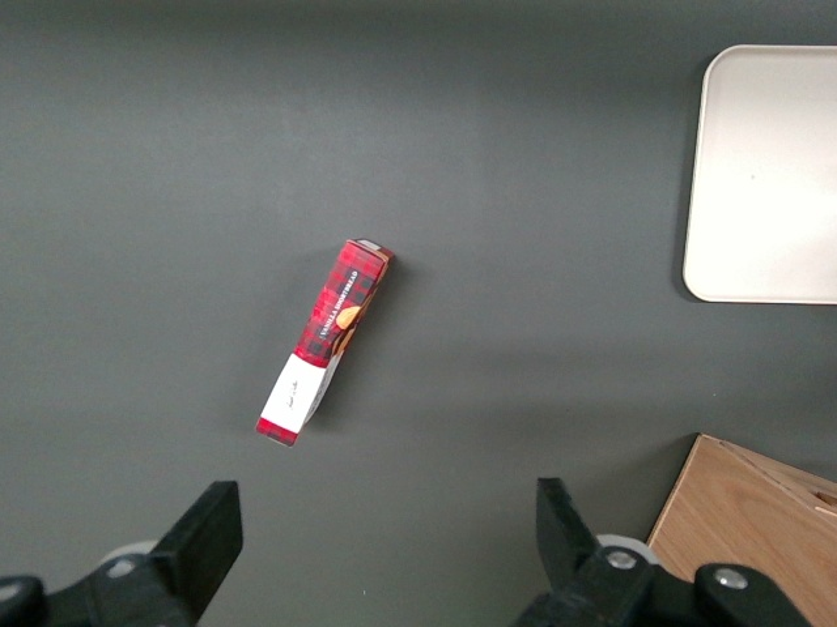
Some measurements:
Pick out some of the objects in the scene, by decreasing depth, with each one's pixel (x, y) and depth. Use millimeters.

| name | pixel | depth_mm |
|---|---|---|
| white tray | [763, 227] | 552 |
| red and white box | [360, 267] | 468 |

